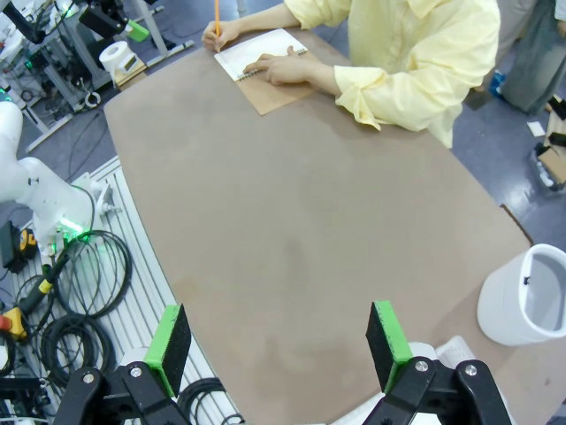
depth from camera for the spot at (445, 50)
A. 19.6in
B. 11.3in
A.
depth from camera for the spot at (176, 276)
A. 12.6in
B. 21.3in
B.
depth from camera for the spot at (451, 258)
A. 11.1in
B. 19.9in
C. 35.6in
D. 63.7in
B.
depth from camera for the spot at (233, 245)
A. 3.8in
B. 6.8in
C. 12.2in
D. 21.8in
D.
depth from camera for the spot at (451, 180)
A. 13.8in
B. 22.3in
B.
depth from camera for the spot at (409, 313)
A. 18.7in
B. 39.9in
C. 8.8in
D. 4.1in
A.
